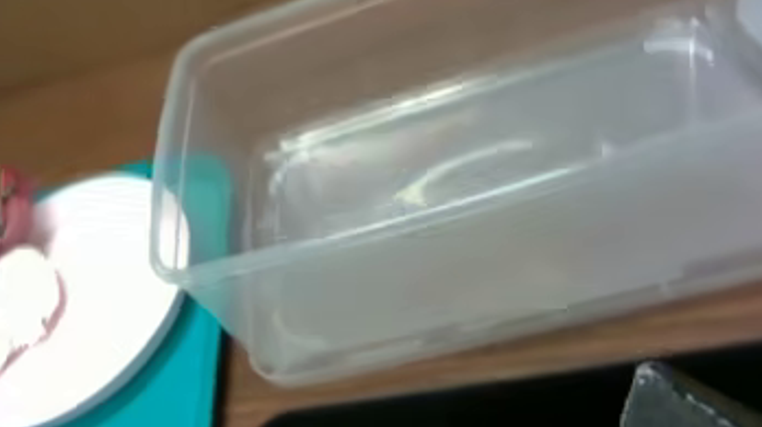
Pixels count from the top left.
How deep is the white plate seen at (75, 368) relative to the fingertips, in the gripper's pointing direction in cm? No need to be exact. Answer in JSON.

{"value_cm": 25}

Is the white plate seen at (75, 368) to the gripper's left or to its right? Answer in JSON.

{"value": "left"}

